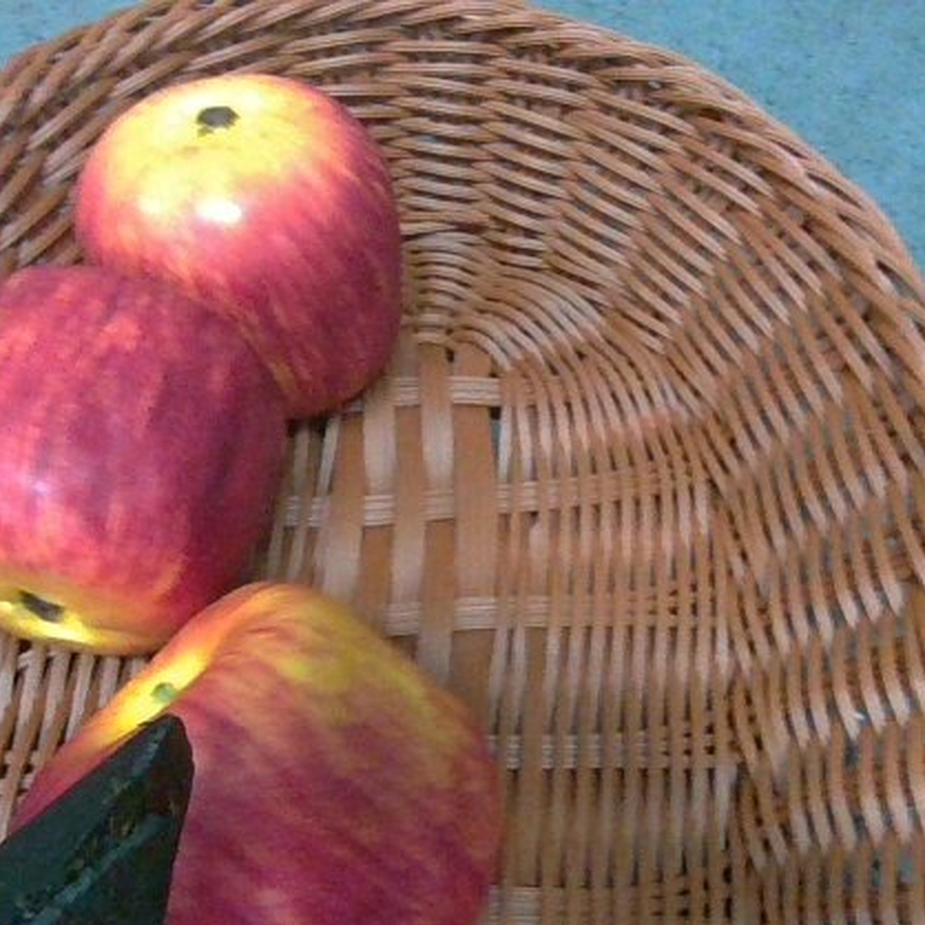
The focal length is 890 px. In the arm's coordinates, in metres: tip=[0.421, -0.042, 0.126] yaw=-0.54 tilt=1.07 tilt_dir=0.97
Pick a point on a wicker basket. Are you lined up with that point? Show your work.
Wicker basket: at (671, 487)
Going straight down, the gripper lands at: (491, 818)
Error right in the image ≈ 0.053 m
Error up in the image ≈ 0.097 m
Image right, in the arm's axes = (cos(yaw), sin(yaw)) = (cos(-0.54), sin(-0.54)) = (0.858, -0.514)
Image up, in the arm's axes = (-sin(yaw), cos(yaw)) = (0.514, 0.858)
Move = error right × image right + error up × image up = 0.053 × (0.858, -0.514) + 0.097 × (0.514, 0.858) = (0.095, 0.056) m
New position = tip + move = (0.421, -0.042) + (0.095, 0.056) = (0.516, 0.014) m
Distance to move = √(0.095² + 0.056²) = 0.110 m
Lined up (within 0.02 m)? 0.110 ≥ 0.02, so no
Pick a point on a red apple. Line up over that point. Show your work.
Red apple: at (233, 186)
Going straight down, the gripper lands at: (491, 818)
Error right in the image ≈ -0.055 m
Error up in the image ≈ 0.113 m
Image right, in the arm's axes = (cos(yaw), sin(yaw)) = (cos(-0.54), sin(-0.54)) = (0.858, -0.514)
Image up, in the arm's axes = (-sin(yaw), cos(yaw)) = (0.514, 0.858)
Move = error right × image right + error up × image up = -0.055 × (0.858, -0.514) + 0.113 × (0.514, 0.858) = (0.011, 0.125) m
New position = tip + move = (0.421, -0.042) + (0.011, 0.125) = (0.432, 0.083) m
Distance to move = √(0.011² + 0.125²) = 0.125 m
Lined up already (within 0.02 m)? 0.125 ≥ 0.02, so no
